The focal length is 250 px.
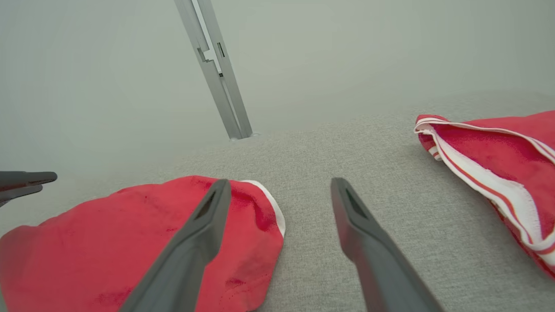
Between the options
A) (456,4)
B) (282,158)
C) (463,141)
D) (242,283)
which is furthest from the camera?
(456,4)

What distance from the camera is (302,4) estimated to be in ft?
1.973

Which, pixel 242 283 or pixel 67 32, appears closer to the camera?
pixel 242 283

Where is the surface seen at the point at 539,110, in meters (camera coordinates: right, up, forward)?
(0.339, 0.059, 0.322)

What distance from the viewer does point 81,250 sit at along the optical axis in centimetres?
21.0

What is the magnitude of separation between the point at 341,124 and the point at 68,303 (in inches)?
15.49

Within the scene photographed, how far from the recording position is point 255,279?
6.99 inches

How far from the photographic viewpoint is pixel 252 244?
7.35 inches

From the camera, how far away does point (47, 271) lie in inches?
7.70

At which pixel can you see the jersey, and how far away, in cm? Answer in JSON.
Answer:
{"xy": [516, 177], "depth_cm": 19.5}

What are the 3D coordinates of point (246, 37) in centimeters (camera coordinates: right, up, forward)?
(-7.8, 29.8, 64.0)

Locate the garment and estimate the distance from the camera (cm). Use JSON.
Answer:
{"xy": [97, 248], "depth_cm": 20.9}

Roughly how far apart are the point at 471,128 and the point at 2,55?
1.083 metres

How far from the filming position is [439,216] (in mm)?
213

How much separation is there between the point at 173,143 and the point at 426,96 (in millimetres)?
758

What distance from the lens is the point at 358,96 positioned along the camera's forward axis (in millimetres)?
712

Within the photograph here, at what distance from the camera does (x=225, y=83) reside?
2.307ft

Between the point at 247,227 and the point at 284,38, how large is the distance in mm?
564

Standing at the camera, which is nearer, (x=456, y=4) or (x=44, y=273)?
(x=44, y=273)
